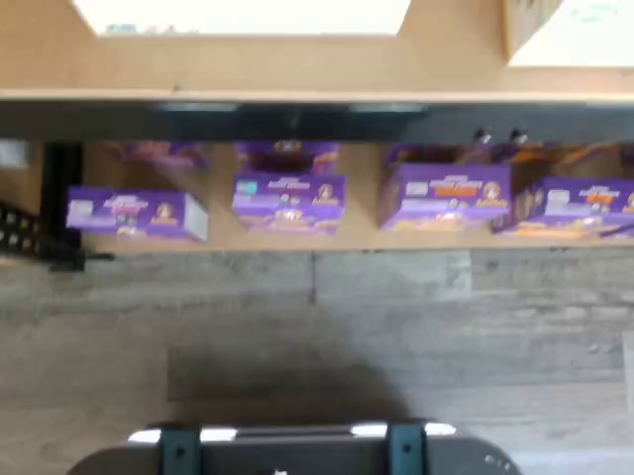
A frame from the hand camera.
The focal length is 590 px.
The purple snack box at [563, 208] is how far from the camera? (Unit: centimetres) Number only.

76.9

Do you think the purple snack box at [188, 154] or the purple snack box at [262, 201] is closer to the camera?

purple snack box at [262, 201]

